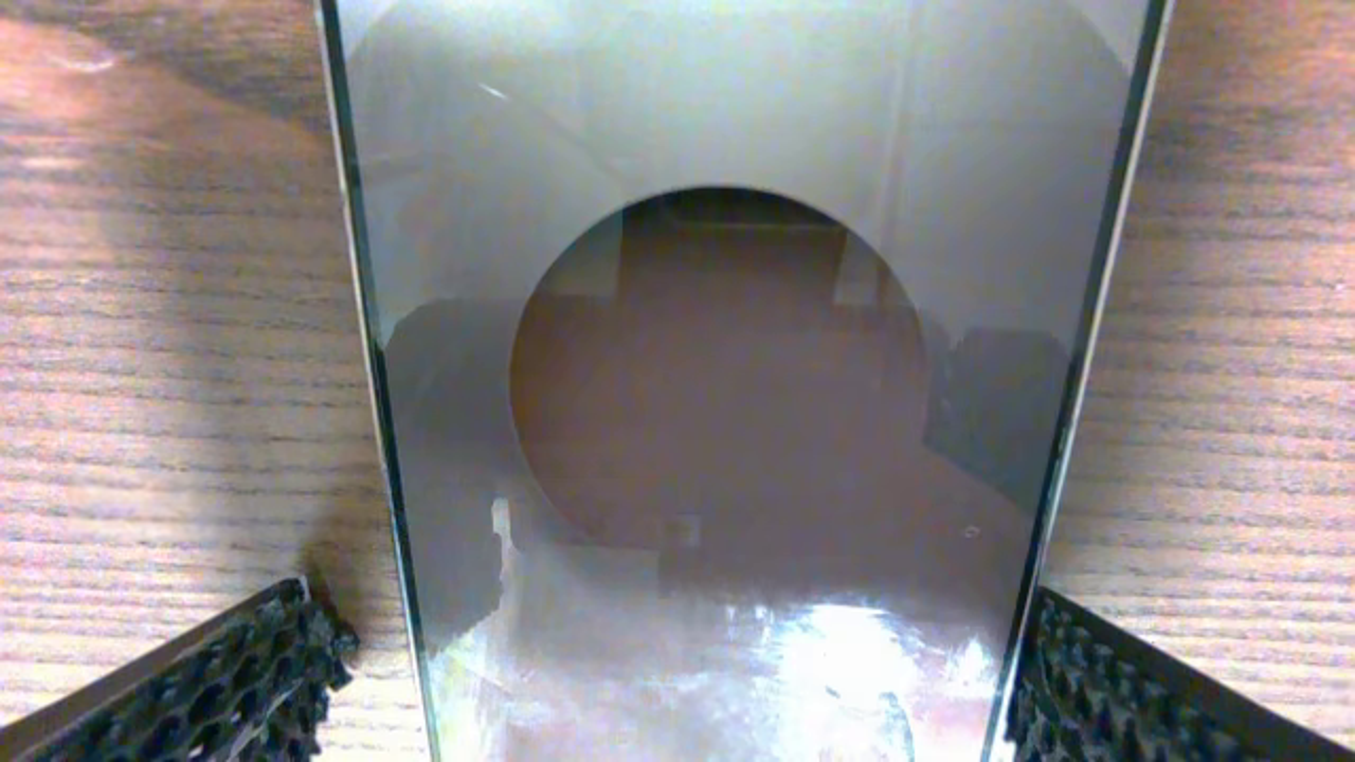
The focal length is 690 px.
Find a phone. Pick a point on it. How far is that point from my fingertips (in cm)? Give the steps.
Where the fingertips would meet: at (676, 625), depth ≈ 9.5 cm
Phone: at (735, 219), depth ≈ 7.2 cm
Ahead = object depth - fingertip depth = 7.2 - 9.5 = -2.3 cm
Right of the fingertips ≈ 0.6 cm
Down from the fingertips ≈ -5.1 cm
Total distance = √(ahead² + right² + down²) = √((-2.3)² + 0.6² + (-5.1)²) = 5.6 cm
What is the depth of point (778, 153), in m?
0.07
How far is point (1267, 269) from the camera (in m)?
0.08
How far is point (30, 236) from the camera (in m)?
0.08
